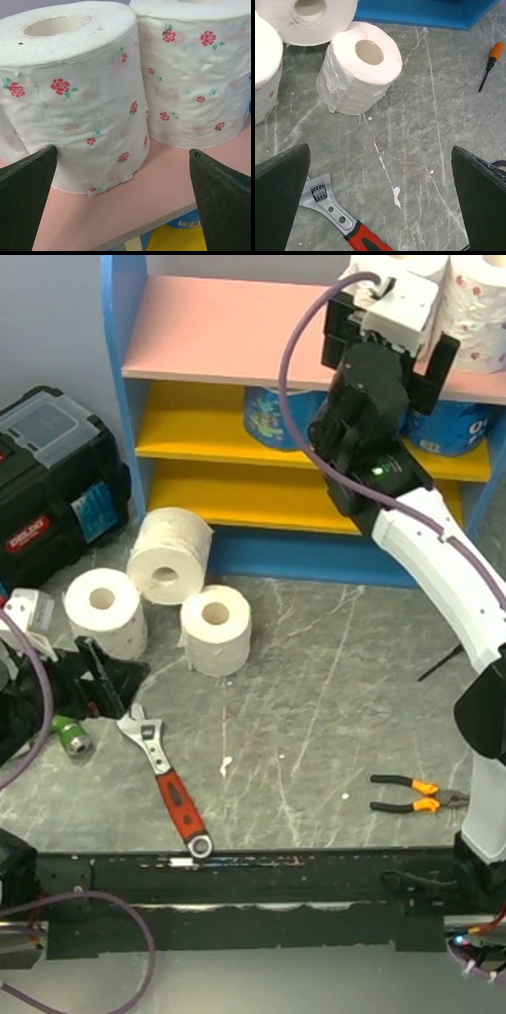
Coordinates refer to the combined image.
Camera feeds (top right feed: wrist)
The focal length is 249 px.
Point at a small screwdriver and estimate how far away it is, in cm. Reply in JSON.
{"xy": [490, 62], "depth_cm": 62.9}
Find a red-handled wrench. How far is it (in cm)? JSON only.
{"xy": [342, 217], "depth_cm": 33.5}
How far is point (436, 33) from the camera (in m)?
0.592
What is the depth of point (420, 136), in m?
0.454
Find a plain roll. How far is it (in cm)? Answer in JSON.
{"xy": [359, 64], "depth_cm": 32.3}
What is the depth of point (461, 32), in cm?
63.8
